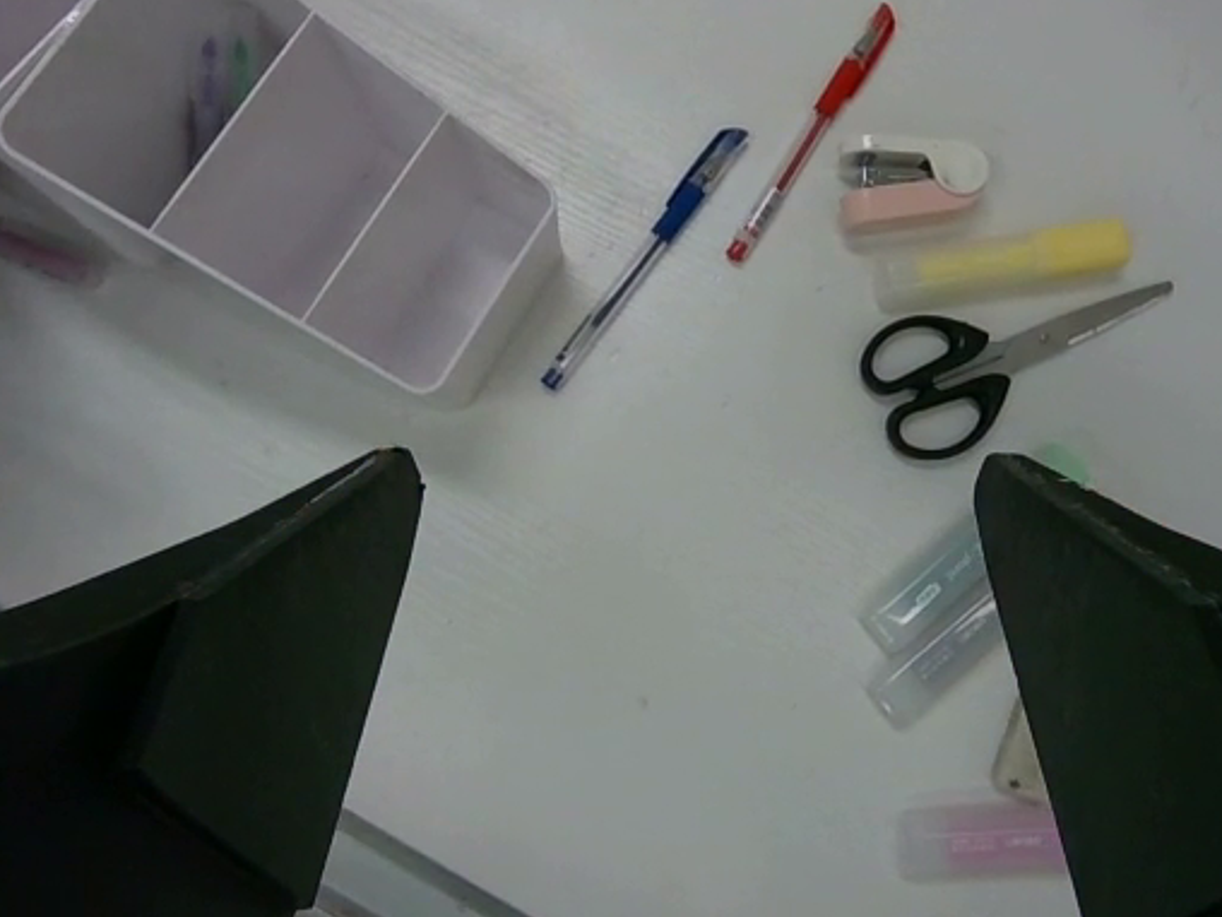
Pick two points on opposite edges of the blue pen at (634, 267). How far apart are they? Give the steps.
Actual size ≈ 14.7 cm
Edges: (545, 387), (737, 131)
Size in the image = √((737 − 545)² + (387 − 131)²) = 320 px
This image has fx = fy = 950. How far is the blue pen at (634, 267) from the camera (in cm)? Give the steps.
Depth = focal length × actual size / size in the image = 950 × 14.7 / 320 = 43.6 cm
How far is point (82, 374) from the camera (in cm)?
40.4
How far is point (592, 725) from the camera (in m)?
0.389
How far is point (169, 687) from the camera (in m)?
0.082
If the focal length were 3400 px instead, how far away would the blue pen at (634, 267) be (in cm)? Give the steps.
Depth = focal length × actual size / size in the image = 3400 × 14.7 / 320 = 156.2 cm
